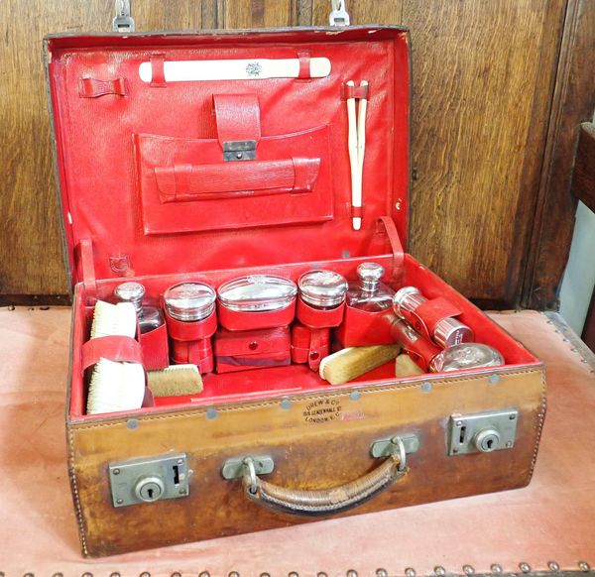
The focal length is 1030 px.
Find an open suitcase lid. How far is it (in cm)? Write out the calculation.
Position in the image: (203, 145)
Opposite edges: (58, 160), (406, 133)
Apparent size = √((406 − 58)² + (160 − 133)²) = 349 px
True size ≈ 41.4 cm
Depth = focal length × true size / apparent size = 1030 × 41.4 / 349 = 122.2 cm
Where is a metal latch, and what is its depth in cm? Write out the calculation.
Position in the image: (149, 479)
Opposite edges: (110, 485), (188, 473)
Apparent size = √((188 − 110)² + (485 − 473)²) = 79 px
True size ≈ 7.3 cm
Depth = focal length × true size / apparent size = 1030 × 7.3 / 79 = 95.2 cm
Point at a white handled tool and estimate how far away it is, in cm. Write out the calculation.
Position in the image: (234, 69)
Opposite edges: (139, 73), (329, 67)
Apparent size = √((329 − 139)² + (73 − 67)²) = 190 px
True size ≈ 22.2 cm
Depth = focal length × true size / apparent size = 1030 × 22.2 / 190 = 120.3 cm
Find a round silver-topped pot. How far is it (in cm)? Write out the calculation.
Position in the image: (257, 293)
Opposite edges: (218, 295), (297, 291)
Apparent size = √((297 − 218)² + (295 − 291)²) = 79 px
True size ≈ 9.2 cm
Depth = focal length × true size / apparent size = 1030 × 9.2 / 79 = 119.9 cm
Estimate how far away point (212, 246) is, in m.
1.26
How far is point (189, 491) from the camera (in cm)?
96.5
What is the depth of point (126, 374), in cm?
102.1
